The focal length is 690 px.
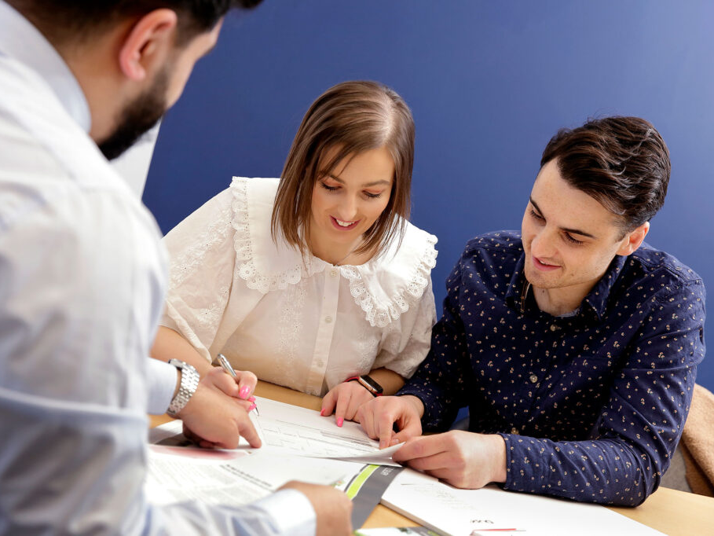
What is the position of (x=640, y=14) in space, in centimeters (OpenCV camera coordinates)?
(92, -82, 220)

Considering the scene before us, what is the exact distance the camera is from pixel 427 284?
1.78 metres

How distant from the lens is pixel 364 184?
1.52m

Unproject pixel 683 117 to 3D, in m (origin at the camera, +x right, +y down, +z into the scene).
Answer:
(1.09, -0.50, 2.26)

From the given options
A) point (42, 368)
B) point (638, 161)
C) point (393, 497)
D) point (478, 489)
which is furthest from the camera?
point (638, 161)

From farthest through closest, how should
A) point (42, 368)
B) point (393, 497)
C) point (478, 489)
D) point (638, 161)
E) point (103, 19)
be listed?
point (638, 161) → point (478, 489) → point (393, 497) → point (103, 19) → point (42, 368)

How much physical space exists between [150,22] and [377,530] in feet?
2.20

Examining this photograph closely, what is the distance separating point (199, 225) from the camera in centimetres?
161

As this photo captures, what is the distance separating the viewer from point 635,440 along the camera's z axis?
1342 millimetres

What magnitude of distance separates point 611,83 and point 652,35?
208 mm

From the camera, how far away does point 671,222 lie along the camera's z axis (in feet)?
7.55

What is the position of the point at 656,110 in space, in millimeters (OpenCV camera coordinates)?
(987, -519, 2244)

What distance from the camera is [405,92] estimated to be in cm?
215

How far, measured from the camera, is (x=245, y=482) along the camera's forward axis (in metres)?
0.90

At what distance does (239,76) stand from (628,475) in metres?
1.54

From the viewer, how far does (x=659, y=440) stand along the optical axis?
1.34m

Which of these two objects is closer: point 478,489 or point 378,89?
point 478,489

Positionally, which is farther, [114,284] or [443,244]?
[443,244]

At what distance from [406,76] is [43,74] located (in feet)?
5.46

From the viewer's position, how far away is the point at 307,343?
65.2 inches

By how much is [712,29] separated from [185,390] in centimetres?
211

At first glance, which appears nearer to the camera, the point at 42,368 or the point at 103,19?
the point at 42,368

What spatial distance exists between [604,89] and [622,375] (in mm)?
1140
